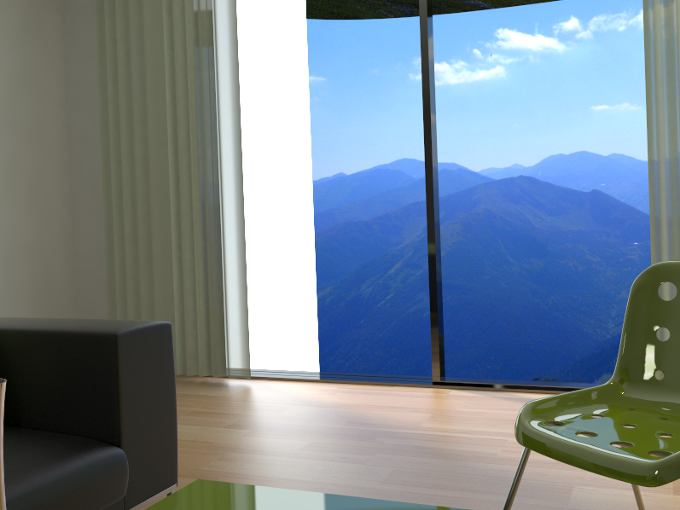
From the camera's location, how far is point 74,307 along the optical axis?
4965 mm

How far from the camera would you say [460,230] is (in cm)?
1012

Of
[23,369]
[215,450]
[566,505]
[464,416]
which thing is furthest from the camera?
[464,416]

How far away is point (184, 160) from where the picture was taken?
444 centimetres

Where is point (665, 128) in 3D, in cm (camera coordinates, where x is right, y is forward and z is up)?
(147, 342, 57)

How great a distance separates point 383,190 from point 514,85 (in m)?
2.19

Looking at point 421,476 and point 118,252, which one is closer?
point 421,476

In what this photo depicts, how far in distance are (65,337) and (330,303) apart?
8219 millimetres

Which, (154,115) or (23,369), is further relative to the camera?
(154,115)

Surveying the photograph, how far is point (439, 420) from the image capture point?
3.36 metres

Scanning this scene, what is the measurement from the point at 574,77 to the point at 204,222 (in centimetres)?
672

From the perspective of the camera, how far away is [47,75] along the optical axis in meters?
4.77

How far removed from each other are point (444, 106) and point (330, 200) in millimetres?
1985

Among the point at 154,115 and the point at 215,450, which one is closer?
the point at 215,450

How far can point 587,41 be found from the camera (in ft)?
31.2

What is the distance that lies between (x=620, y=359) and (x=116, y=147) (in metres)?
3.55

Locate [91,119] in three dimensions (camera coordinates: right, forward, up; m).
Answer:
(-1.60, 4.85, 0.87)

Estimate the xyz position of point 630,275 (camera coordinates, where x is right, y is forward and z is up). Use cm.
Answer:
(362, 944, -25)

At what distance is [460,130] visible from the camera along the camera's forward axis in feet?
33.0

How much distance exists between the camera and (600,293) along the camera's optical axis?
9.60 meters

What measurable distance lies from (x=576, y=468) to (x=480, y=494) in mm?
430

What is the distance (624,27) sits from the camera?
368 inches

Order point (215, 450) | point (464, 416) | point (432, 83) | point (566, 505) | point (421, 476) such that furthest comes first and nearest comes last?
point (432, 83)
point (464, 416)
point (215, 450)
point (421, 476)
point (566, 505)
